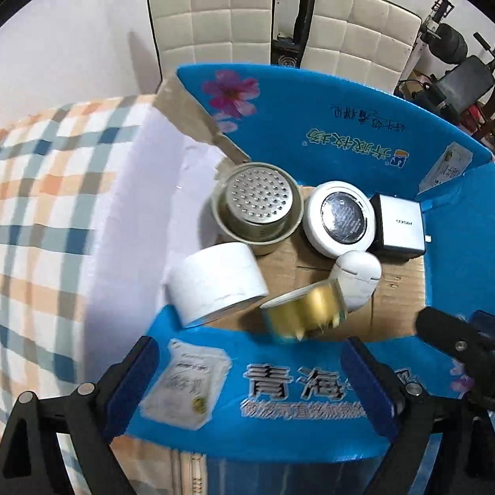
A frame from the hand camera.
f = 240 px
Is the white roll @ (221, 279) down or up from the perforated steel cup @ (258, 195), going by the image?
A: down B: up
A: down
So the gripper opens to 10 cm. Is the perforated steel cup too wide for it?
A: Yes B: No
B: No
